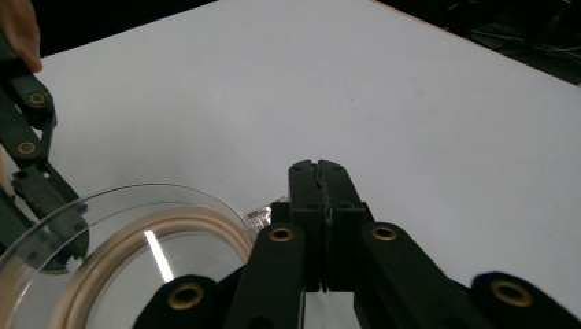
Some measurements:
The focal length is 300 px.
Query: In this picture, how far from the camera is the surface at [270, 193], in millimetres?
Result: 242 mm
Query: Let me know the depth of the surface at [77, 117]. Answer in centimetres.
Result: 32.2 cm
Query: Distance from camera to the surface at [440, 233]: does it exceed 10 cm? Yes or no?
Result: Yes
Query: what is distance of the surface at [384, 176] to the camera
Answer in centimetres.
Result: 24.4 cm
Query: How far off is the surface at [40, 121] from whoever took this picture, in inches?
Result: 5.2 in
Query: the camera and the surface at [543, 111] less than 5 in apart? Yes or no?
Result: No
